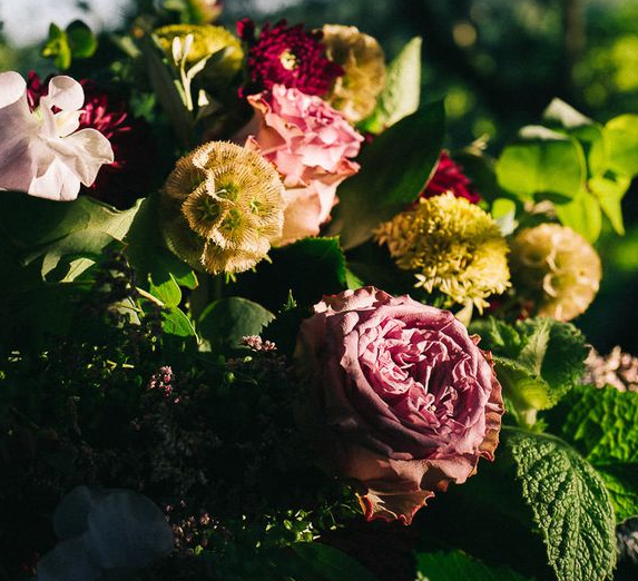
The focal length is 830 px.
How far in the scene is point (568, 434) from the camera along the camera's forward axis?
61 centimetres

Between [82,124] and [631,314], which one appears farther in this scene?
[631,314]

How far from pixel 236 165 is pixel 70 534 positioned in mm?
227

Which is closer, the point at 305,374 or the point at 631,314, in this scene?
the point at 305,374

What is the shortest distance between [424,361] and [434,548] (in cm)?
18

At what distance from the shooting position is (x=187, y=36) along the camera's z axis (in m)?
0.58

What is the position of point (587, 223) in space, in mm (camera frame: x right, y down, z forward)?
(248, -62, 773)

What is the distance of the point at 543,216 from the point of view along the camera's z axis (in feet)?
2.50

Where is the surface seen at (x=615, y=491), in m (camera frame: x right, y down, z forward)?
(0.21, 0.14, 0.59)

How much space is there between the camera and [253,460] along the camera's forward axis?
0.46m

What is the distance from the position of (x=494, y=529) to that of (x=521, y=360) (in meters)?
0.11

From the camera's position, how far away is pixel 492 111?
3043 mm

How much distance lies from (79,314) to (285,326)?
0.42ft

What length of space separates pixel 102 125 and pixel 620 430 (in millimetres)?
421

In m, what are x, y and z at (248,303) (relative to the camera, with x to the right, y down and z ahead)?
(-0.04, 0.01, 0.52)

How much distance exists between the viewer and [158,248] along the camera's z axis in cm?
52

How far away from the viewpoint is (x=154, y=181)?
0.59m

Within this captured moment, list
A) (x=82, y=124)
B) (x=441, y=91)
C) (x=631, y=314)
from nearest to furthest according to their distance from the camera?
(x=82, y=124)
(x=631, y=314)
(x=441, y=91)

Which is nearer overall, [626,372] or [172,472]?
[172,472]

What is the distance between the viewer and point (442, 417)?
1.49 feet

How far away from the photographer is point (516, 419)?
57 cm

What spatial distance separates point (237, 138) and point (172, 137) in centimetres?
9

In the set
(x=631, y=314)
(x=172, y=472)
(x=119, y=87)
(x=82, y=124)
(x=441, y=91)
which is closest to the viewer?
(x=172, y=472)
